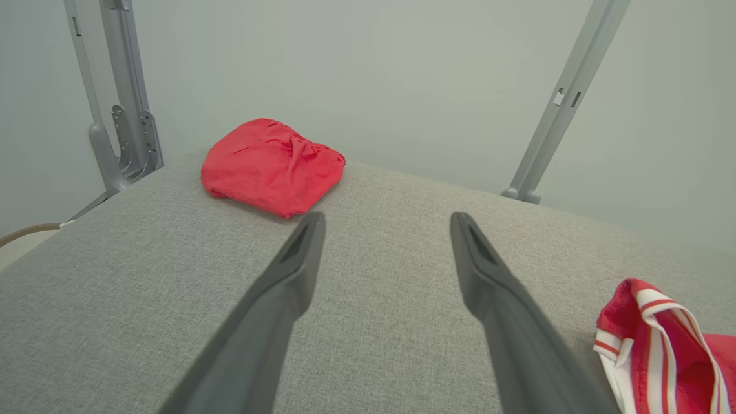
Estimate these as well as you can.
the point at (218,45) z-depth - 25.8 inches
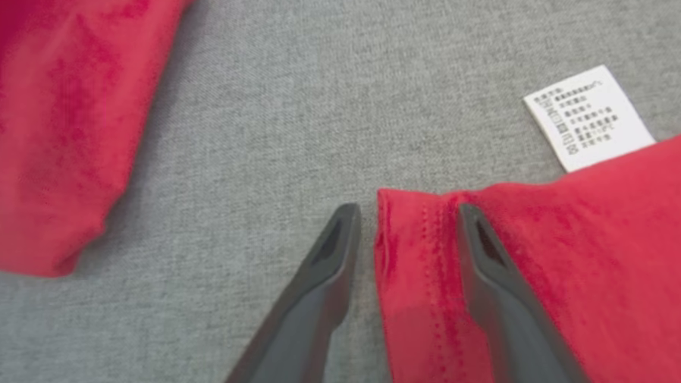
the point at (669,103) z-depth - 3.7 inches
